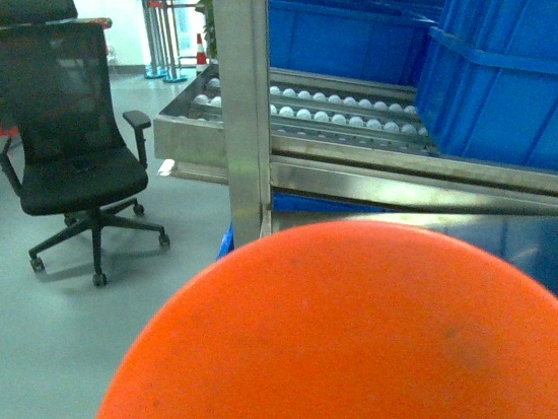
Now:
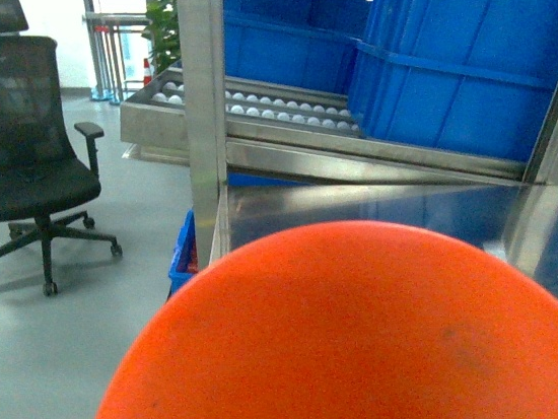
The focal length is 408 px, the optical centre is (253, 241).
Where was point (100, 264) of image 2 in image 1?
[148, 254]
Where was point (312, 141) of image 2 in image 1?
[372, 159]
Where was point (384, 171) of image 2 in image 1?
[458, 197]
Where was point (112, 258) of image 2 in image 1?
[159, 248]
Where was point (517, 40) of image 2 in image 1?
out of view
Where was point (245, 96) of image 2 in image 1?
[296, 92]
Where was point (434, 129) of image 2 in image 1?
[526, 143]
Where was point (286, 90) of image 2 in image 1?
[344, 83]
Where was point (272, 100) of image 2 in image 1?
[327, 96]
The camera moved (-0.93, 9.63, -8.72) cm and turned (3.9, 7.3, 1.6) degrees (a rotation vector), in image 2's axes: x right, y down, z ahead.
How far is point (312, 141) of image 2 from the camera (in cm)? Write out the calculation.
In image 1: (372, 159)
Lens distortion: small
With the camera's turn undone = (372, 159) rotated by (-3.9, -7.3, -1.6) degrees = (314, 187)
Shift in y = 187 − 141 = 46 px
Pixels from centre = 187 − 241 = -54 px
Depth = (focal length × move down − pixels from centre × move ahead) / shift = (408 × 9.63 − (-54) × (-8.72)) / 46 = (3929.04 − 470.88) / 46 = 3458.16 / 46 = 75.2 cm
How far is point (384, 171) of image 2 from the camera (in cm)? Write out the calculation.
In image 1: (458, 197)
Lens distortion: small
With the camera's turn undone = (458, 197) rotated by (-3.9, -7.3, -1.6) degrees = (395, 222)
Shift in y = 222 − 171 = 51 px
Pixels from centre = 222 − 241 = -19 px
Depth = (focal length × move down − pixels from centre × move ahead) / shift = (408 × 9.63 − (-19) × (-8.72)) / 51 = (3929.04 − 165.68) / 51 = 3763.36 / 51 = 73.8 cm
